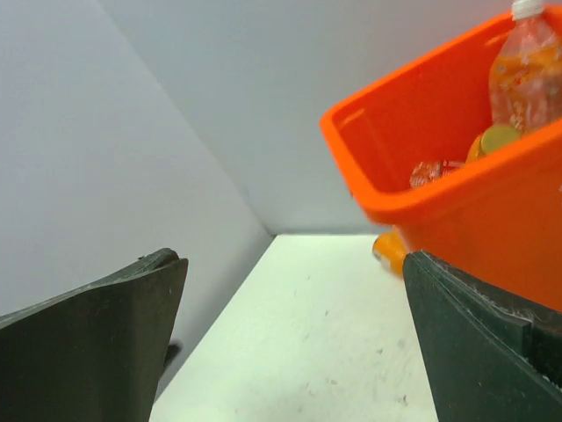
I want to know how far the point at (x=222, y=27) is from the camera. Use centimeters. 71.1 centimeters
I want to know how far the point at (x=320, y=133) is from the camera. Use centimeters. 76.5 centimeters
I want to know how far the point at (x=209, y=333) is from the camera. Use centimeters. 90.9 centimeters
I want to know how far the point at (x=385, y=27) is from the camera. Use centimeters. 55.8 centimeters
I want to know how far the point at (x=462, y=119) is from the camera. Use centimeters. 52.0 centimeters
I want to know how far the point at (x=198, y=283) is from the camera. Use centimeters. 95.6 centimeters
